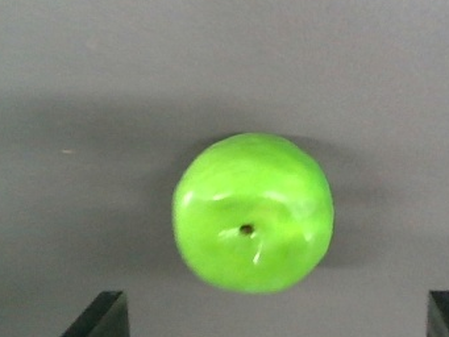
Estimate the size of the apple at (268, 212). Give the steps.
True span ≈ 7.2 cm
Endpoints: (173, 212), (333, 212)
Span in pixels = 333 − 173 = 160 px
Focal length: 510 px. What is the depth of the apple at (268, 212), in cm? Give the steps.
Depth = focal length × true span ÷ span in pixels = 510 × 7.2 ÷ 160 = 22.9 cm
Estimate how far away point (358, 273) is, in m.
0.303
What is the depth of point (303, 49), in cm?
27.4
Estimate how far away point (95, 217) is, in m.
0.293
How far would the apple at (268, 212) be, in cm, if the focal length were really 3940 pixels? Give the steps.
Depth = focal length × true span ÷ span in pixels = 3940 × 7.2 ÷ 160 = 177.3 cm
